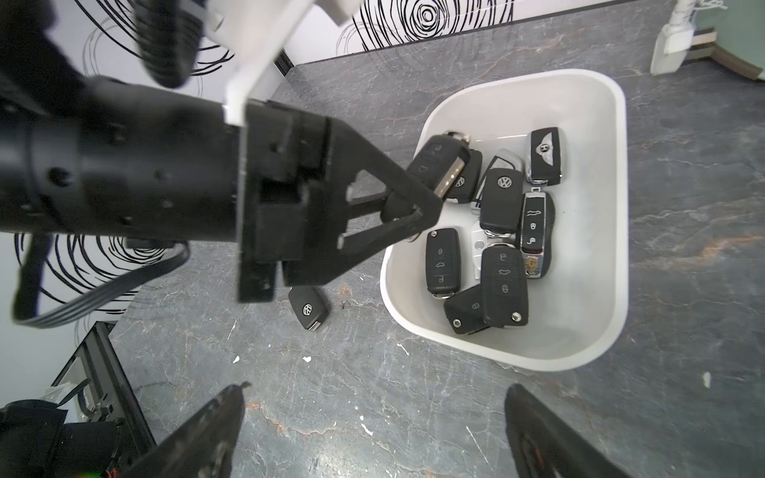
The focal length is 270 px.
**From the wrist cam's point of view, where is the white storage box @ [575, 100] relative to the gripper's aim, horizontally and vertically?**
The lateral and vertical move bringing the gripper in line with the white storage box is 184 mm to the right and 83 mm up.

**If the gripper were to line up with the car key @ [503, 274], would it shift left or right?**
To center on the car key @ [503, 274], the arm must translate right.

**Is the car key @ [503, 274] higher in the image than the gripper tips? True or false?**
True.

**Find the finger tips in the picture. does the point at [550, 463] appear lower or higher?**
In the picture, the point at [550, 463] appears lower than the finger tips.

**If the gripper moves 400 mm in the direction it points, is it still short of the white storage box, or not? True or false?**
False.

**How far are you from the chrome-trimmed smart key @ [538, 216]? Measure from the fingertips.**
The separation between the fingertips and the chrome-trimmed smart key @ [538, 216] measures 218 mm.

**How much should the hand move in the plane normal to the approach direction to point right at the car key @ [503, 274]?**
In the end effector's frame, pointing the fingers straight at the car key @ [503, 274] calls for a shift of 106 mm to the right and 37 mm down.

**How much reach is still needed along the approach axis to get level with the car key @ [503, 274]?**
In the pointing direction, the distance still to close between the jaws and the car key @ [503, 274] is 124 mm.

